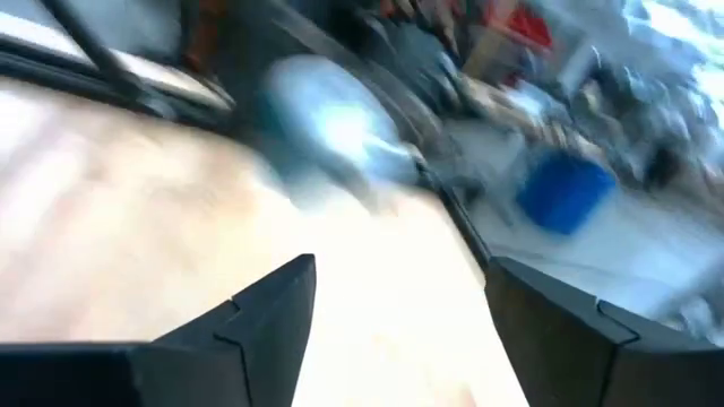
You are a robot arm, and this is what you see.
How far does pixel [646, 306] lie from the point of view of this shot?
111.8 inches

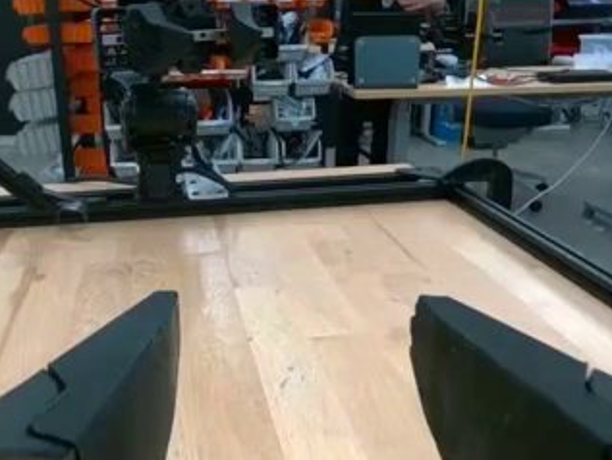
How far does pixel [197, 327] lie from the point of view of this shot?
19.5 inches

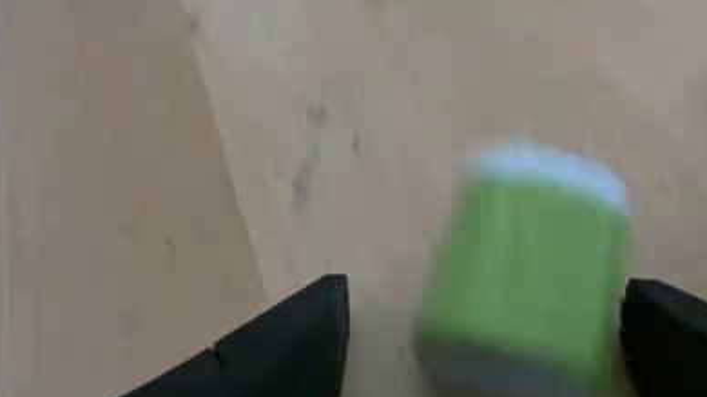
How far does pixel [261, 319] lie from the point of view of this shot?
3.4 inches

